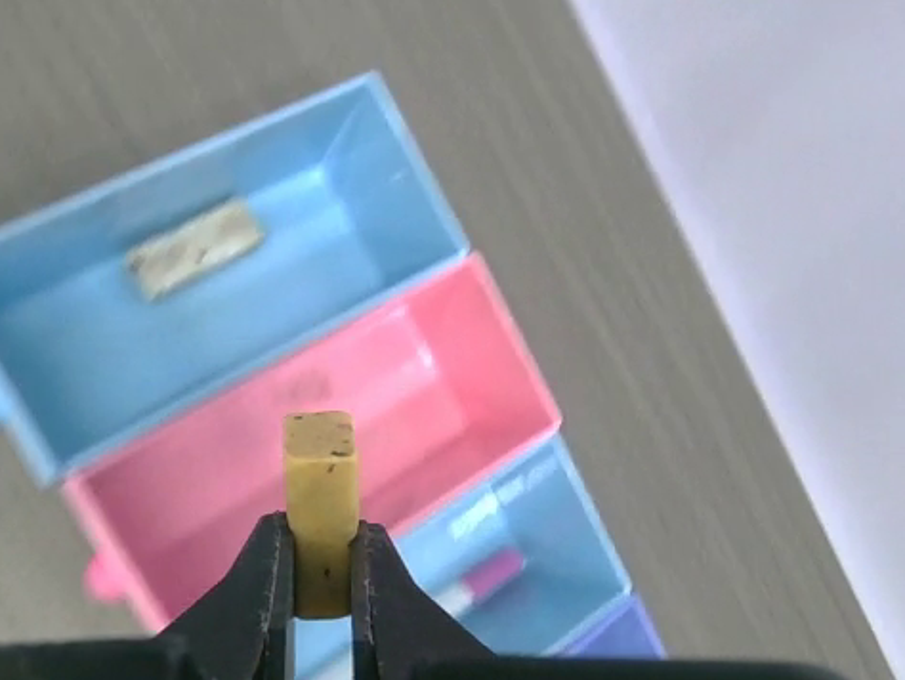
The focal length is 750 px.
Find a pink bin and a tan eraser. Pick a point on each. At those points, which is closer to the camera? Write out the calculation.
Pink bin: pixel (440, 384), depth ≈ 34.7 cm
Tan eraser: pixel (321, 447), depth ≈ 13.2 cm
Depths: 13.2 < 34.7
Answer: tan eraser
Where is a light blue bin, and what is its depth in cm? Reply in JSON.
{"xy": [79, 361], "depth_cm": 29.7}
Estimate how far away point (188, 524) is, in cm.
30.9
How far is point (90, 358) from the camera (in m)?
0.30
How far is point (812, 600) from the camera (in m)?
0.43
